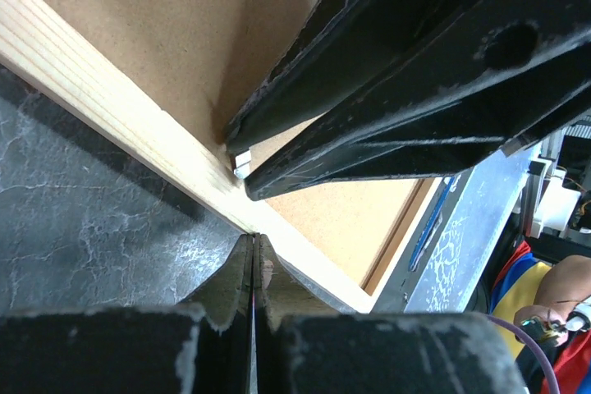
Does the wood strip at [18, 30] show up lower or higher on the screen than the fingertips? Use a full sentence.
In the image, the wood strip at [18, 30] appears higher than the fingertips.
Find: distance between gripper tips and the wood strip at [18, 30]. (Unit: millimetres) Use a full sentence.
From the fingertips, the distance to the wood strip at [18, 30] comes to 105 mm.
